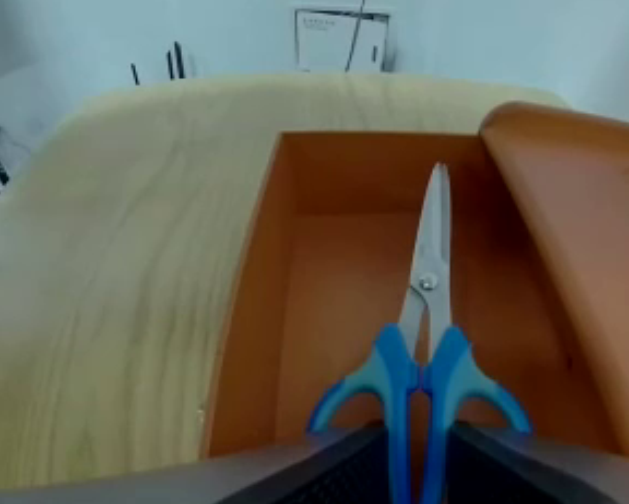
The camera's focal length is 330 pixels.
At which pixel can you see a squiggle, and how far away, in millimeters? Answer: I can't find the squiggle in this picture.
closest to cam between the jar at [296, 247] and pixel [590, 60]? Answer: I can't tell, because I don't see any jar.
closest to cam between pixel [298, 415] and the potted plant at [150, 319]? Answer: I can't tell, because I don't see any potted plant.
Can you see the open orange container? Answer: yes
